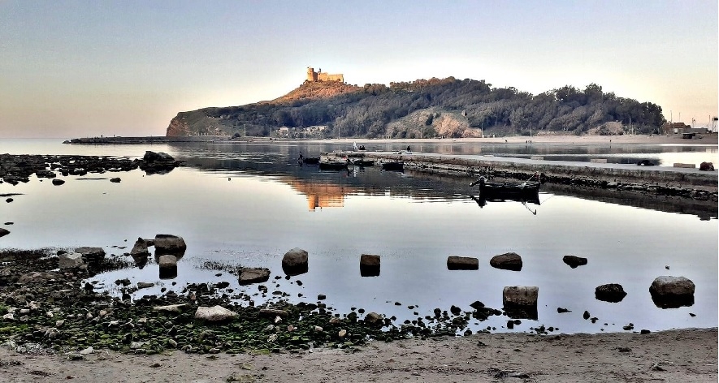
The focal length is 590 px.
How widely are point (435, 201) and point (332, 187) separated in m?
14.3

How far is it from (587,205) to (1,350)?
31.9m

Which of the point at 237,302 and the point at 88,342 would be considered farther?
the point at 237,302

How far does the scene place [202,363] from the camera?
902cm

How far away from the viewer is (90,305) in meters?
12.1

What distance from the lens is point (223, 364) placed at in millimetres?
8969

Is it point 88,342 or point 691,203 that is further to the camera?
point 691,203

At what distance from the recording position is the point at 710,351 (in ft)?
32.4

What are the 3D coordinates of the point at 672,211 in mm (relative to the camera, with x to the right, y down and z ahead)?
(16771, 1067, 31688)

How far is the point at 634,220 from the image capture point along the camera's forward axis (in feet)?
94.4

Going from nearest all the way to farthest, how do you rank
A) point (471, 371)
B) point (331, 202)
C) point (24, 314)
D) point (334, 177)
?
1. point (471, 371)
2. point (24, 314)
3. point (331, 202)
4. point (334, 177)

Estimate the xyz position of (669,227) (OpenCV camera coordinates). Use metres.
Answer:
(13.91, 1.62, 26.48)

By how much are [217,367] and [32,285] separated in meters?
7.57

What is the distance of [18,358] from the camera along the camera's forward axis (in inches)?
354

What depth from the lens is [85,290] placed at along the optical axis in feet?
44.7

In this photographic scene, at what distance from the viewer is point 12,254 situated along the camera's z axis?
62.8 ft

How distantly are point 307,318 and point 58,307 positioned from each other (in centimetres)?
505

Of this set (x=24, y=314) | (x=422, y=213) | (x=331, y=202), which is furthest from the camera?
(x=331, y=202)

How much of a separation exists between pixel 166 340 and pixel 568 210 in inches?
1074

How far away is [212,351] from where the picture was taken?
9539 mm

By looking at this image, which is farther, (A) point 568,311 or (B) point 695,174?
(B) point 695,174

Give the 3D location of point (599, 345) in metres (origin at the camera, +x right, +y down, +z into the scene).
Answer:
(4.21, 2.71, 10.39)

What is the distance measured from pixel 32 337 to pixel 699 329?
12319 mm
